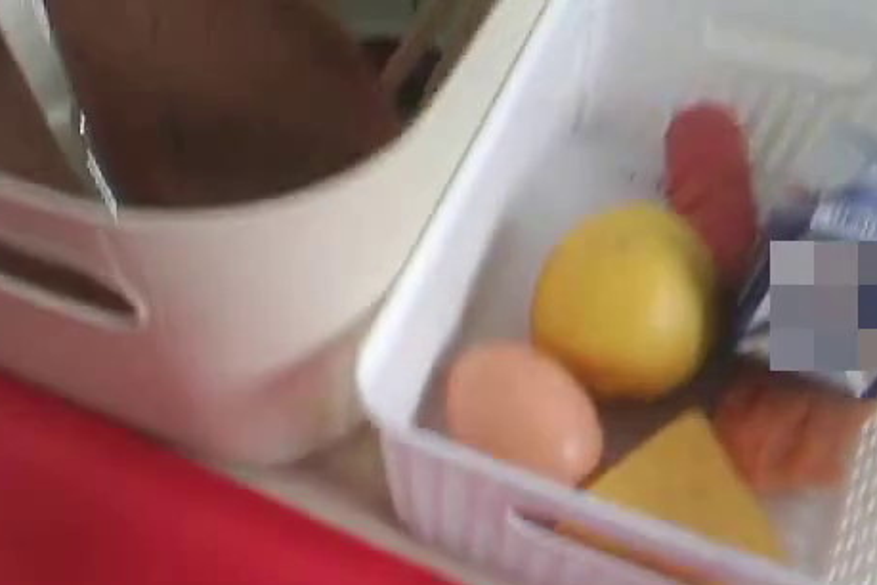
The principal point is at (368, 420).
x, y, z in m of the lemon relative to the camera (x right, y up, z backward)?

0.074, 0.033, -0.271

